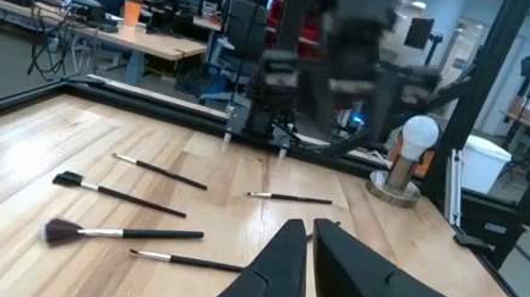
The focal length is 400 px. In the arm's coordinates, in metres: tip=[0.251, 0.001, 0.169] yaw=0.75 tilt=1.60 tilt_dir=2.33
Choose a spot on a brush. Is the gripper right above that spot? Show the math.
Brush: pixel (69, 179)
Spot straight below the gripper: below the image
Error right in the image: about -0.210 m
Error up in the image: about 0.329 m
Image right, in the arm's axes = (cos(yaw), sin(yaw)) = (cos(0.75), sin(0.75)) = (0.732, 0.682)
Image up, in the arm's axes = (-sin(yaw), cos(yaw)) = (-0.682, 0.732)
Move = error right * image right + error up * image up = -0.210 * (0.732, 0.682) + 0.329 * (-0.682, 0.732) = (-0.378, 0.098) m
New position = tip + move = (0.251, 0.001) + (-0.378, 0.098) = (-0.127, 0.099) m
Length of the move = sqrt((-0.378)^2 + 0.098^2) = 0.390 m
Lined up (within 0.02 m)? 0.390 >= 0.02, so no
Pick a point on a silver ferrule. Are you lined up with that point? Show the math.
Silver ferrule: pixel (91, 232)
Spot straight below the gripper: below the image
Error right in the image: about -0.144 m
Error up in the image: about 0.243 m
Image right, in the arm's axes = (cos(yaw), sin(yaw)) = (cos(0.75), sin(0.75)) = (0.732, 0.682)
Image up, in the arm's axes = (-sin(yaw), cos(yaw)) = (-0.682, 0.732)
Move = error right * image right + error up * image up = -0.144 * (0.732, 0.682) + 0.243 * (-0.682, 0.732) = (-0.271, 0.080) m
New position = tip + move = (0.251, 0.001) + (-0.271, 0.080) = (-0.020, 0.081) m
Length of the move = sqrt((-0.271)^2 + 0.080^2) = 0.283 m
Lined up (within 0.02 m)? 0.283 >= 0.02, so no
